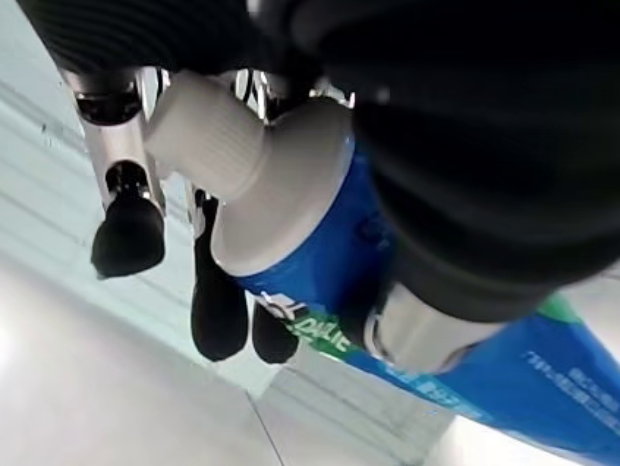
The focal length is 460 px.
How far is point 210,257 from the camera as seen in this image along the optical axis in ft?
0.463

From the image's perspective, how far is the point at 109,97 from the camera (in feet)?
0.379

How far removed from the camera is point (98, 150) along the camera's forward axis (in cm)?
12.6

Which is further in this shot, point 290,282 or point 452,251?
point 290,282

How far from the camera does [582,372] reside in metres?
0.138

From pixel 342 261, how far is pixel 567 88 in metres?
0.069

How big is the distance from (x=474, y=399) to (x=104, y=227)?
0.121 metres

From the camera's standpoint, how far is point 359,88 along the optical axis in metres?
0.062

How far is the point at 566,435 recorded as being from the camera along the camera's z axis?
14.5 cm

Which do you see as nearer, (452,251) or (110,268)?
(452,251)

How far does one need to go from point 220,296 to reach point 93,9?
0.085 m

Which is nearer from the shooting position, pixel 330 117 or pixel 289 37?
pixel 289 37

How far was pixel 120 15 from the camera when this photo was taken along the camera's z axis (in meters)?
0.075

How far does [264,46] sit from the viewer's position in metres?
0.090

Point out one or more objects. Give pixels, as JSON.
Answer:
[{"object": "white screw cap", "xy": [213, 138]}]

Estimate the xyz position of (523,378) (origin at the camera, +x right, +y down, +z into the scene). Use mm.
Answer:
(61, 42, 137)

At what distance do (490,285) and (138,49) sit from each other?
74 millimetres

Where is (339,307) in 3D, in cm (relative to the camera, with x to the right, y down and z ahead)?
(0.7, 1.9, 11.7)
